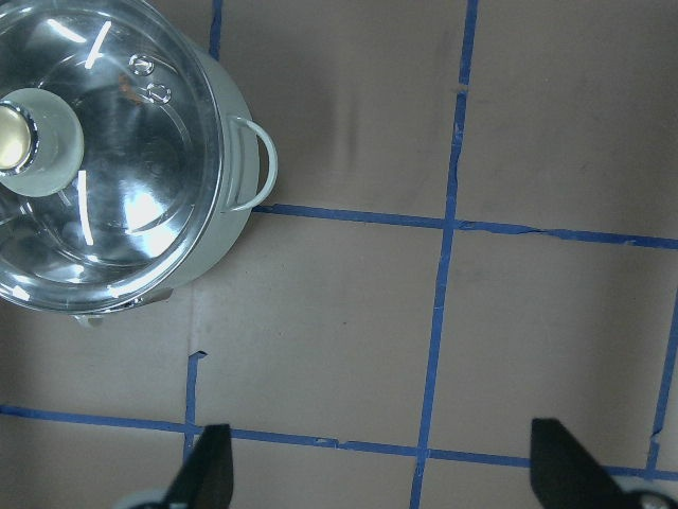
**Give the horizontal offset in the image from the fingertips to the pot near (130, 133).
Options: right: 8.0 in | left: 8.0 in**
left: 8.0 in

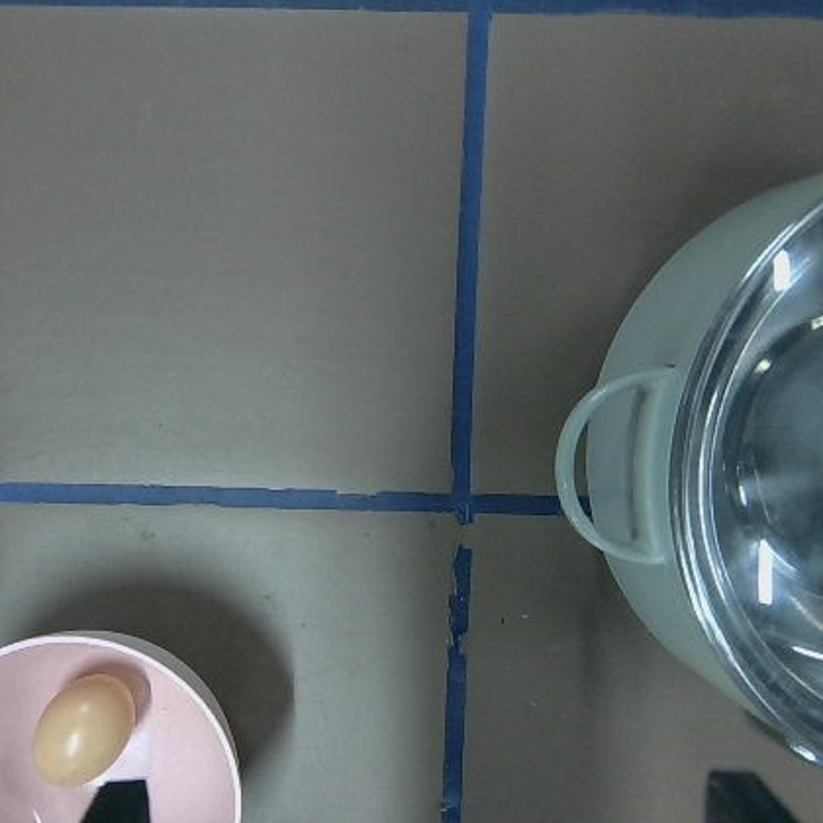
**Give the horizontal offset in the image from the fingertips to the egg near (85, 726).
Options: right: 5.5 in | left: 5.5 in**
left: 5.5 in

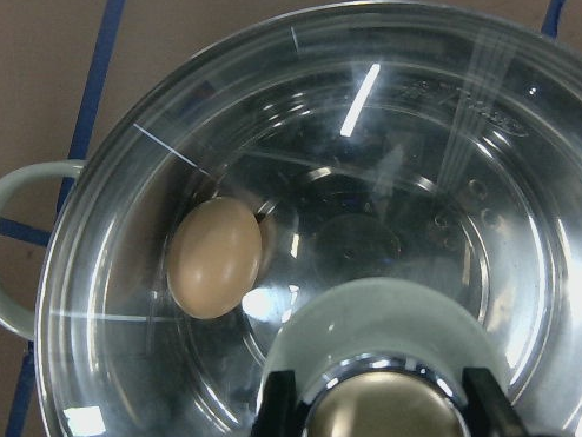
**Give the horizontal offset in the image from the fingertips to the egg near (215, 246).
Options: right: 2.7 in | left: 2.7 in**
left: 2.7 in

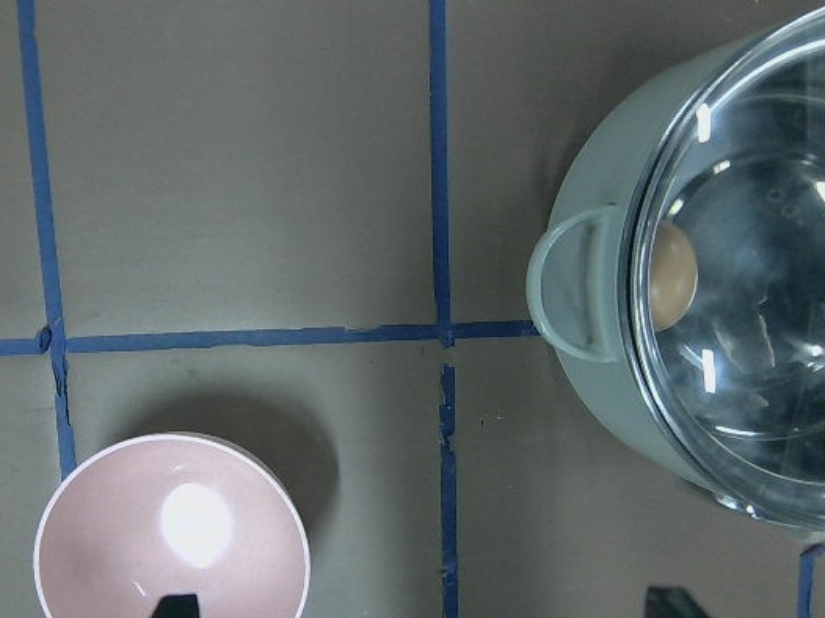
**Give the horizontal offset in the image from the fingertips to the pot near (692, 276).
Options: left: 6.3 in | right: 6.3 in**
right: 6.3 in

